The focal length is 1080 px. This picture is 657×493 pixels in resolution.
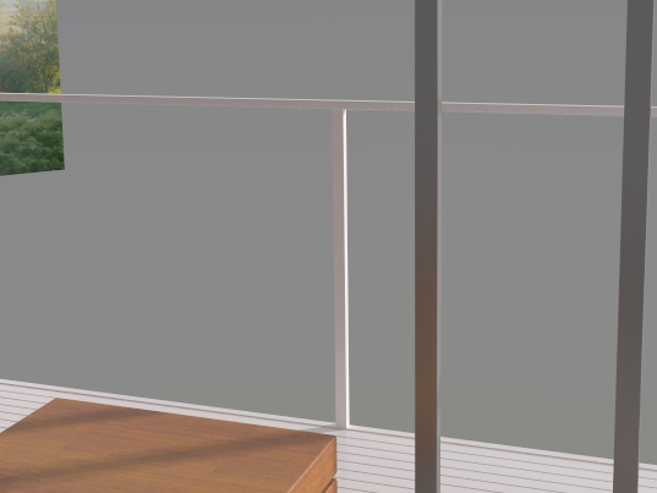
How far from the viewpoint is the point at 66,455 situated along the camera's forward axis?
2027 mm

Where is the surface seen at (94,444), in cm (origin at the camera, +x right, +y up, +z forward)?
(-44, -37, 207)

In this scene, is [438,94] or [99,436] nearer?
[99,436]

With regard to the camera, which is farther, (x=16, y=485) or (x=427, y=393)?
(x=427, y=393)

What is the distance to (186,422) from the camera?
85.6 inches

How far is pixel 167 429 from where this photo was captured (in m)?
2.14

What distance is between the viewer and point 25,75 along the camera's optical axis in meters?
22.2

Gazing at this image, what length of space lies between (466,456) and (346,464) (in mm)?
347

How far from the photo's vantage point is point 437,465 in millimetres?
2454

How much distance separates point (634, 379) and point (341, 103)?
124cm

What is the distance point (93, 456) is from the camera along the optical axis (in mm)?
2021

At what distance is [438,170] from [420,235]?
0.15 meters

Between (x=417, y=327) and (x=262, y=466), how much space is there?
0.56 m

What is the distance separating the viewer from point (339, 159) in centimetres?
318

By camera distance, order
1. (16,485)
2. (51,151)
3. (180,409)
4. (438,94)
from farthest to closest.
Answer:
(51,151) > (180,409) > (438,94) > (16,485)

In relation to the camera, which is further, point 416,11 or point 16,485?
point 416,11

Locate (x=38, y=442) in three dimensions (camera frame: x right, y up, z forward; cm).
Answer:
(-55, -37, 209)

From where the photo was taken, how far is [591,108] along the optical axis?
291 cm

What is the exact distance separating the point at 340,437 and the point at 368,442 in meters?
0.09

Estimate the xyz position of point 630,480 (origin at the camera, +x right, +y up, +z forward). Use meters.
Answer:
(0.64, -0.49, 2.35)

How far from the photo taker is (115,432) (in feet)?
6.98

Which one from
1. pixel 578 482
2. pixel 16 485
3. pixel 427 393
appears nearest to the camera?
pixel 16 485

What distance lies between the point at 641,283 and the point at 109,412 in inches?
43.9
